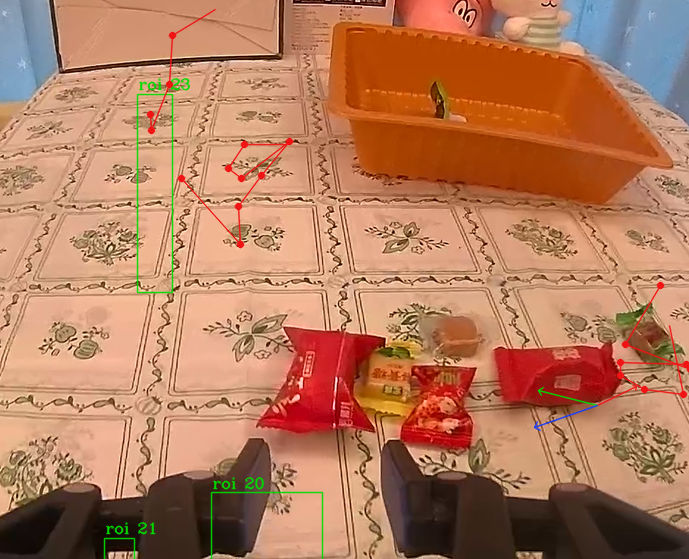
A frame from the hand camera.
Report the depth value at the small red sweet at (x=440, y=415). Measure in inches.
9.8 inches.
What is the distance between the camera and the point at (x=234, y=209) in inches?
15.0 inches from the camera.
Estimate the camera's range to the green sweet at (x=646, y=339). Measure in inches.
Close to 11.7 inches.
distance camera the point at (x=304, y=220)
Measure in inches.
Depth: 14.9 inches.
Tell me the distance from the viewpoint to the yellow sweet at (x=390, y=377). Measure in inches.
10.4 inches, roughly.
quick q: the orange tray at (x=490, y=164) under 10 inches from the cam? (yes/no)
no
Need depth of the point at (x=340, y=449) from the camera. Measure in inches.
Maybe 9.7 inches.
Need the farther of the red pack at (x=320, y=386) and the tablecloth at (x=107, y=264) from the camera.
My answer is the tablecloth.
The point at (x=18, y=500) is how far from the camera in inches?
The point at (x=18, y=500) sits about 8.1 inches away.
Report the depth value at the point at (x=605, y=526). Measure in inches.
Estimated at 3.1 inches.
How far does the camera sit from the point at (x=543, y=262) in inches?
14.3 inches from the camera.
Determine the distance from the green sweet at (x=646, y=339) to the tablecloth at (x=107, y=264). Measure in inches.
Close to 13.4 inches.
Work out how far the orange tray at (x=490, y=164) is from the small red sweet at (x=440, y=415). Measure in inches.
Looks like 8.9 inches.
